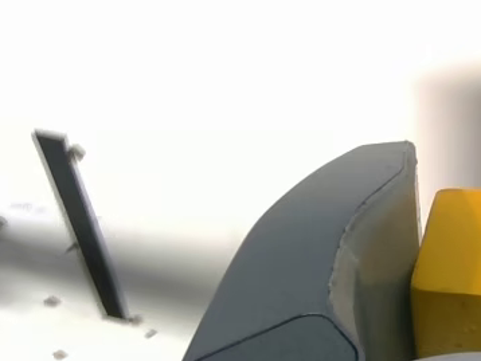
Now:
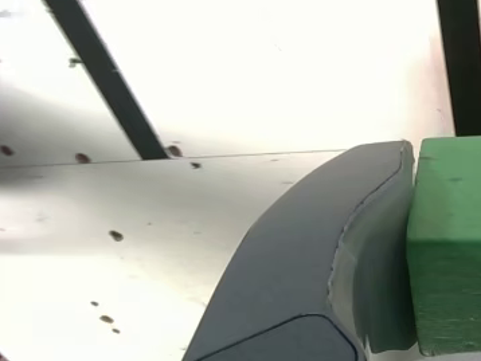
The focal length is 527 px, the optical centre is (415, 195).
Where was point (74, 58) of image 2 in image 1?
[73, 245]
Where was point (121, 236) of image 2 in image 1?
[64, 357]
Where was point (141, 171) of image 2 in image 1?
[101, 323]
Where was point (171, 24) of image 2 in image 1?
[162, 253]
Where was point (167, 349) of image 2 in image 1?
out of view
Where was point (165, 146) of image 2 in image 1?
[129, 316]
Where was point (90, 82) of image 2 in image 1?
[80, 262]
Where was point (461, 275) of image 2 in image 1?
moved
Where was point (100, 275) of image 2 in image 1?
out of view
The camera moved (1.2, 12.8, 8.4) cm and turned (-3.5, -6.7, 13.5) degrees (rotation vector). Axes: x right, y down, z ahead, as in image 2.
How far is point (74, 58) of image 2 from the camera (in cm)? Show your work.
Match in image 1: (73, 245)
Lens distortion: small
Corrected for the turn = (73, 245) rotated by (3.5, 6.7, -13.5) degrees = (172, 277)
Disparity in y = 277 − 58 = 219 px
Pixels from centre = 277 − 195 = 82 px
Depth = (focal length × move down − pixels from centre × move ahead) / disparity = (527 × 12.8 − 82 × 8.4) / 219 = (6745.6 − 688.8) / 219 = 6056.8 / 219 = 27.7 cm
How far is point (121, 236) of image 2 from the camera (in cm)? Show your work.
Match in image 1: (64, 357)
Lens distortion: small
Corrected for the turn = (64, 357) rotated by (3.5, 6.7, -13.5) degrees = (191, 378)
Disparity in y = 378 − 236 = 142 px
Pixels from centre = 378 − 195 = 183 px
Depth = (focal length × move down − pixels from centre × move ahead) / disparity = (527 × 12.8 − 183 × 8.4) / 142 = (6745.6 − 1537.2) / 142 = 5208.4 / 142 = 36.7 cm
